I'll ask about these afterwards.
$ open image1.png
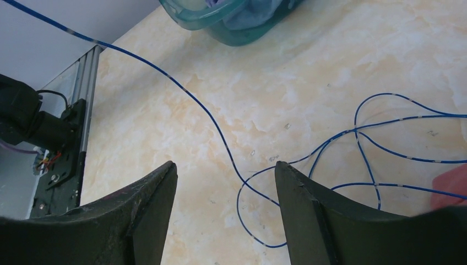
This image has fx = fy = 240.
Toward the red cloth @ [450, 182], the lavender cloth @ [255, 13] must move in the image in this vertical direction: down.
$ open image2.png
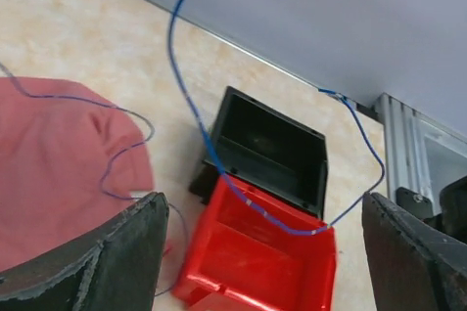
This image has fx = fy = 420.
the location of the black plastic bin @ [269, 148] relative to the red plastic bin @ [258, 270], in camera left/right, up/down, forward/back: 0.015 metres right, 0.140 metres up and 0.081 metres forward
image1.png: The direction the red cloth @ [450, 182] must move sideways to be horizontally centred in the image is left.
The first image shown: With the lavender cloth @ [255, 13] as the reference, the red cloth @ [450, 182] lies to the right in the picture.
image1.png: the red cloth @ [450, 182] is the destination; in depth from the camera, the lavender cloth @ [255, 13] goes closer
